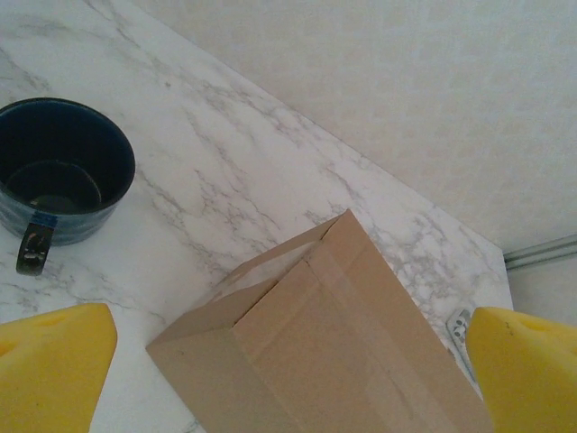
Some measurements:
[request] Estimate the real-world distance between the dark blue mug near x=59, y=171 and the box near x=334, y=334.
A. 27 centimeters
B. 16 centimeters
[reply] A
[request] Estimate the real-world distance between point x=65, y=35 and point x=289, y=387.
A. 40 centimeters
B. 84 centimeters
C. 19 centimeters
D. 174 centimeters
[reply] A
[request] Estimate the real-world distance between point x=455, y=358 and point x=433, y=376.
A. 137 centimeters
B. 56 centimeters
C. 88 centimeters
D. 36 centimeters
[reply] D
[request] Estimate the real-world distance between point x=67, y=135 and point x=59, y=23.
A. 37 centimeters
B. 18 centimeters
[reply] B
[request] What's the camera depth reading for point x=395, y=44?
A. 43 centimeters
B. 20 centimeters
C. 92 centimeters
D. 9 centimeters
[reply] A
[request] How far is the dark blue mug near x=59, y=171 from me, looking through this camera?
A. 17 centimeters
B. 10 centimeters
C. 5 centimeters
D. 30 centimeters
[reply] D
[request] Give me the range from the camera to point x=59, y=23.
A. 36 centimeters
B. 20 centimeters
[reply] A
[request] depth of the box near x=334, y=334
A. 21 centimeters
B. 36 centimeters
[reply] A
